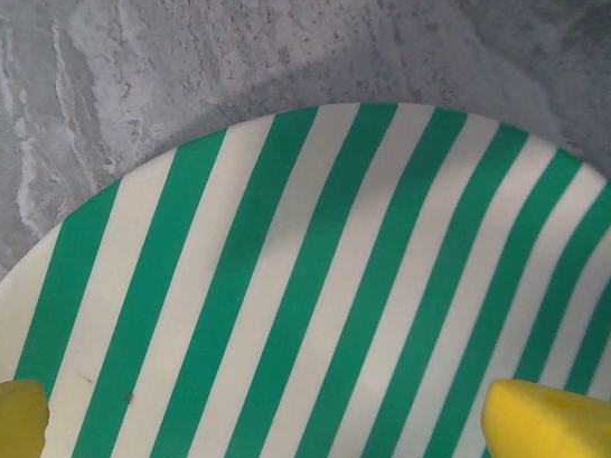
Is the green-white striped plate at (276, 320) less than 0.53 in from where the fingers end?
Nope
